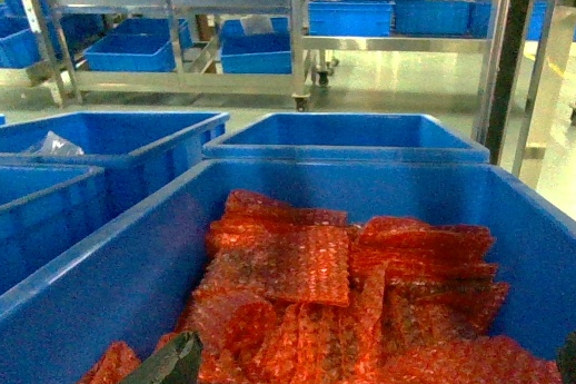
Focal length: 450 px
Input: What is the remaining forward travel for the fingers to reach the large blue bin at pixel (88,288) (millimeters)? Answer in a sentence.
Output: The axial distance from the jaws to the large blue bin at pixel (88,288) is 143mm.
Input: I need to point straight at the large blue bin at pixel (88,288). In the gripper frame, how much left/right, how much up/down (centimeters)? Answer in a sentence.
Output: The alignment correction needed for the large blue bin at pixel (88,288) in gripper coordinates is 16.3cm left and 9.0cm down.
